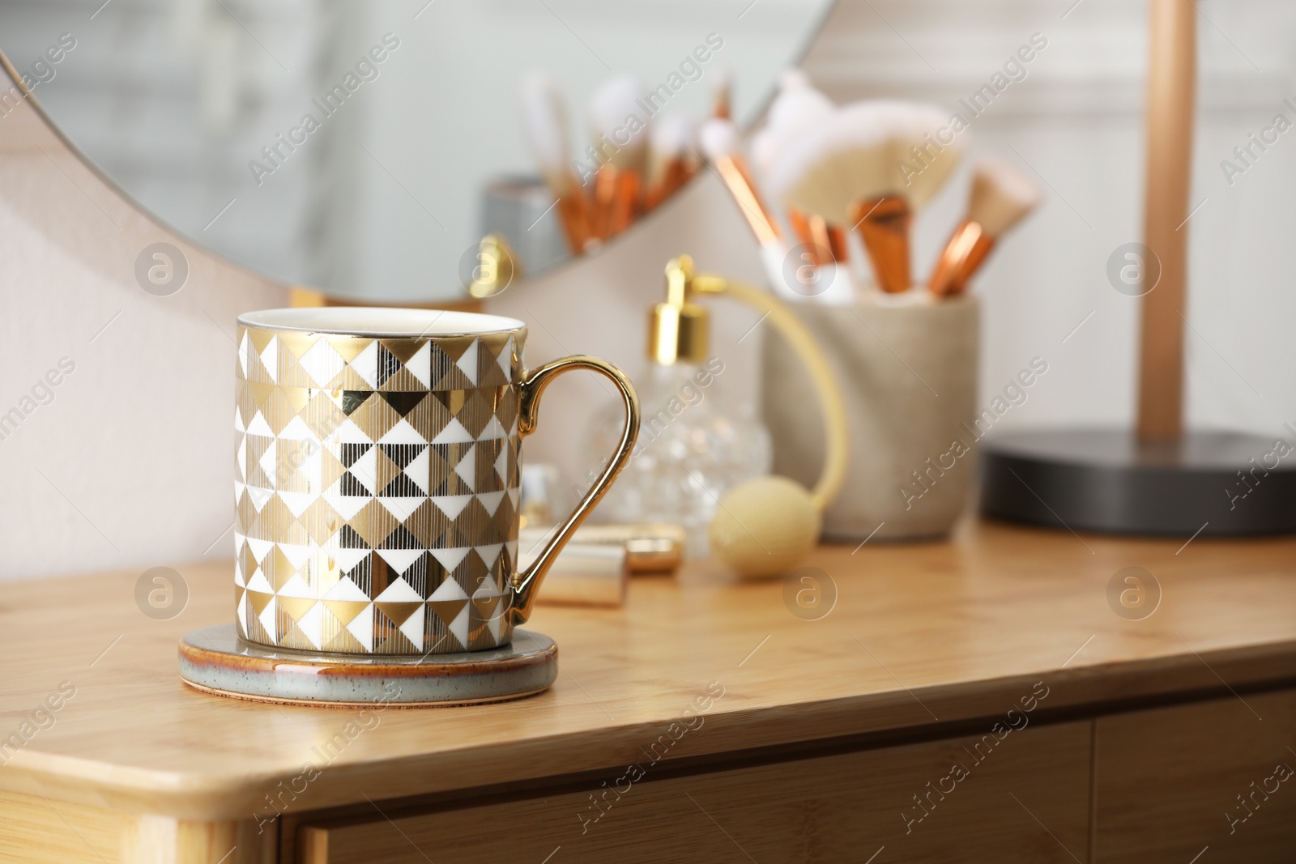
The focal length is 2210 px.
Looking at the perfume bottle and the ceramic coaster, the one further back is the perfume bottle.
The makeup brush seen at (x=870, y=175) lies at roughly 0.840 meters from the camera.
Measured from the camera, the farther of the spot at (x=364, y=38) and the gold patterned mug is the spot at (x=364, y=38).
The ceramic coaster seen at (x=364, y=673) and the perfume bottle seen at (x=680, y=430) sit about 0.266 meters from each other.
